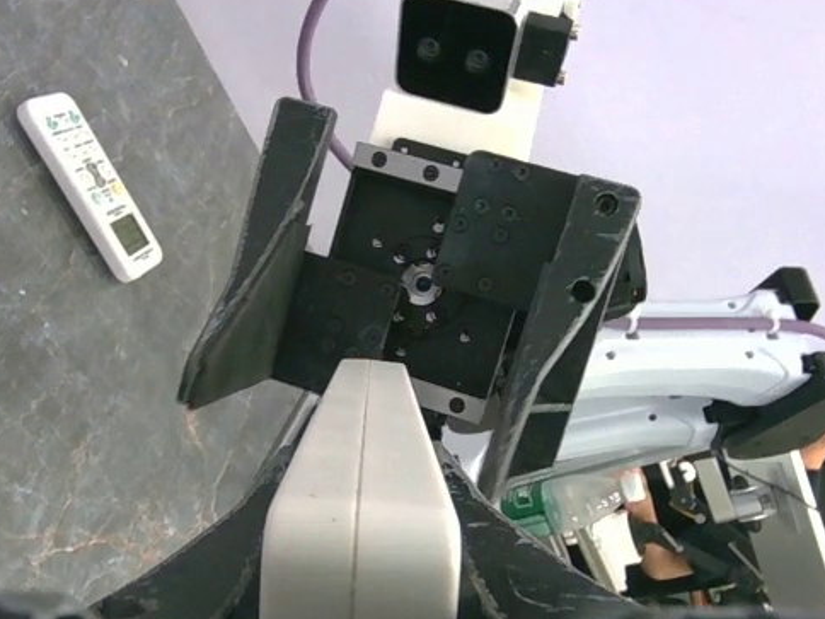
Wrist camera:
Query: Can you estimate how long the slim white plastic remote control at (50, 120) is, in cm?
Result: approx. 13.1 cm
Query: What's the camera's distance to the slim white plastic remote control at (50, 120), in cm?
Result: approx. 48.0 cm
